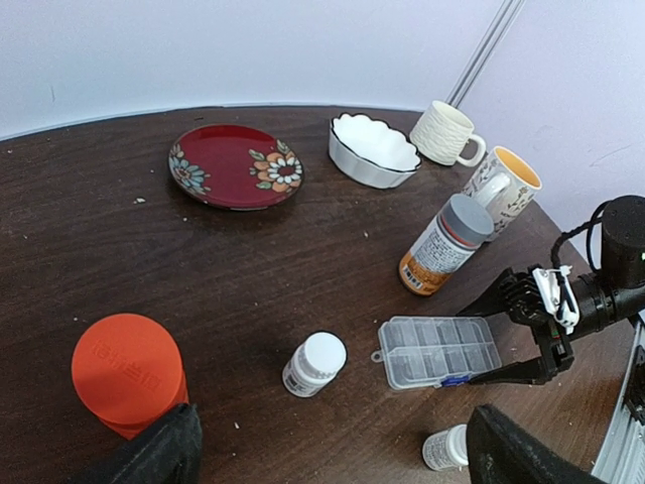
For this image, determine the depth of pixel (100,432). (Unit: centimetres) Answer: 17.3cm
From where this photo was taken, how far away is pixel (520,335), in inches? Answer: 14.8in
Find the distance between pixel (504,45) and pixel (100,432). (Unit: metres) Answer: 1.004m
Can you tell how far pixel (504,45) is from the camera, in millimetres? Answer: 670mm
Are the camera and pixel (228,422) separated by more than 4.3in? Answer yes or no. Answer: yes
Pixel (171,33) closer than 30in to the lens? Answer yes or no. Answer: yes
